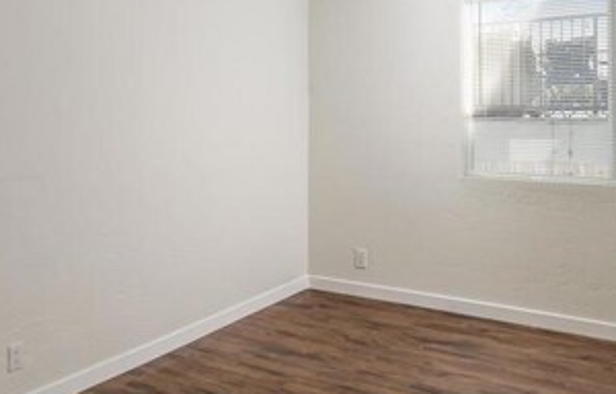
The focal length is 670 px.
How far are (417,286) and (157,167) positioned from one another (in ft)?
6.79

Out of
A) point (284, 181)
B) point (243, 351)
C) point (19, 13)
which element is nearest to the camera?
point (19, 13)

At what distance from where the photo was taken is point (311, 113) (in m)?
5.15

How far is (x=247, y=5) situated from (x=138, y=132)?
1.32 meters

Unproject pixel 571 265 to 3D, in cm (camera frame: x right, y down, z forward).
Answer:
(161, 42, 419)

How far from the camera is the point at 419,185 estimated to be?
4.71 meters

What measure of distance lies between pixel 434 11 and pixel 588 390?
8.36 ft

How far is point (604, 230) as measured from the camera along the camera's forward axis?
13.3 ft

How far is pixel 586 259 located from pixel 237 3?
8.89 feet

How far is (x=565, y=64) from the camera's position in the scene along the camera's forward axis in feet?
13.7

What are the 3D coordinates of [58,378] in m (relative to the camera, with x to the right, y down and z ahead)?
(-1.23, 0.89, 3.28)

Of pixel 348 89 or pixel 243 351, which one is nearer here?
pixel 243 351

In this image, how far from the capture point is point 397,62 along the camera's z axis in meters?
4.73

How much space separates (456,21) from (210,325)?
2558 millimetres

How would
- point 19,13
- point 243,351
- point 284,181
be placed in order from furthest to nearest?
point 284,181
point 243,351
point 19,13

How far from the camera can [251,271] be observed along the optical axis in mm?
4636

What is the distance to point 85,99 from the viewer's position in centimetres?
334

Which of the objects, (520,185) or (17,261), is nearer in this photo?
(17,261)

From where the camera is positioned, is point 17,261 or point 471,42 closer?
point 17,261

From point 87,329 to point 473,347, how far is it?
7.17 feet

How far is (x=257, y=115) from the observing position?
4.62m

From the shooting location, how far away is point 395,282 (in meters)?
4.88

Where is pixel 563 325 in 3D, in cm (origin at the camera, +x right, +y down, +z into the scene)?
(158, 79, 424)
